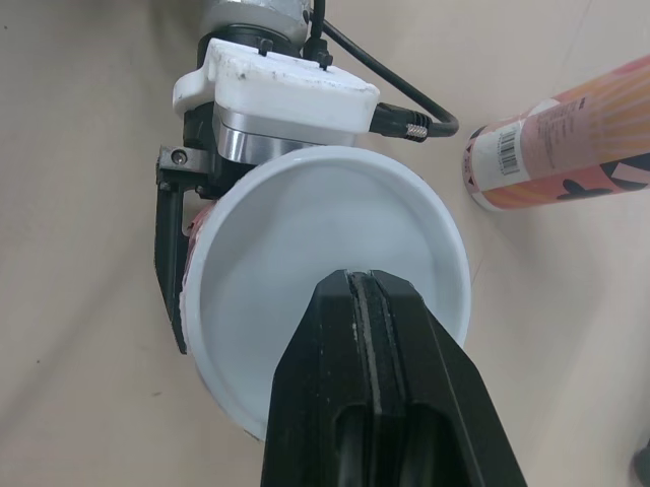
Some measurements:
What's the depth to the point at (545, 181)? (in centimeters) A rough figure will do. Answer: 23 cm.
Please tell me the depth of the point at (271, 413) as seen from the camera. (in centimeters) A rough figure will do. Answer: 6 cm.
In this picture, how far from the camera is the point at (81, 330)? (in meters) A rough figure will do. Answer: 0.19 m.
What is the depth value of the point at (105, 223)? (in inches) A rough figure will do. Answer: 7 in.
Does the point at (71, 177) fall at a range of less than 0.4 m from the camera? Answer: Yes.
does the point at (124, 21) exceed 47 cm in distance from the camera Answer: No.
